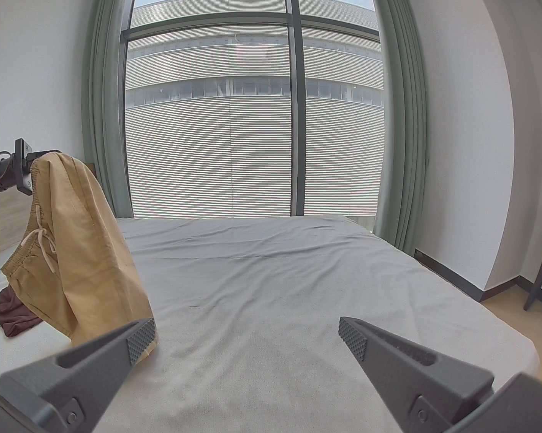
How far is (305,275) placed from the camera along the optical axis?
69.1cm

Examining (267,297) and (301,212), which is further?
(301,212)

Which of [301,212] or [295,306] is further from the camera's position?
[301,212]

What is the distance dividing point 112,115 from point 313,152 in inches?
61.43

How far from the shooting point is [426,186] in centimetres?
142.7

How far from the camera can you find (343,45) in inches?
50.54

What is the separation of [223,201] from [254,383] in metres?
1.377

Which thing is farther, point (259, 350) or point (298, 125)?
point (298, 125)

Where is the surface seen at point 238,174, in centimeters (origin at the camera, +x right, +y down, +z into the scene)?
(-25.2, -33.3, 153.1)

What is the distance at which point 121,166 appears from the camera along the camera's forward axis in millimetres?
1254

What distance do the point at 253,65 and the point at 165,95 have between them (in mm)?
733

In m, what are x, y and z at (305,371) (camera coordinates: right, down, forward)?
(0.074, 0.299, 0.327)

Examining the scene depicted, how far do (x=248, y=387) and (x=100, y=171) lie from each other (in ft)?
5.622

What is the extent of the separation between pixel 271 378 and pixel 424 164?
5.919 feet

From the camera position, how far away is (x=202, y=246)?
91.7cm

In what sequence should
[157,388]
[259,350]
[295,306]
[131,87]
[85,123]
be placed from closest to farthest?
1. [157,388]
2. [259,350]
3. [295,306]
4. [85,123]
5. [131,87]

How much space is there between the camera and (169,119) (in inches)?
52.88

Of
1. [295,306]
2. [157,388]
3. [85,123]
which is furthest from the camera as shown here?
[85,123]

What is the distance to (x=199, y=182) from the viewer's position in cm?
149.4

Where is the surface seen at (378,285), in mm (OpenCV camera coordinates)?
(365, 228, 612)

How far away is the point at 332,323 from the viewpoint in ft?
1.503

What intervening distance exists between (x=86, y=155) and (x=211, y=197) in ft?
3.663

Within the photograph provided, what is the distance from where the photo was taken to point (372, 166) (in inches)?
59.86
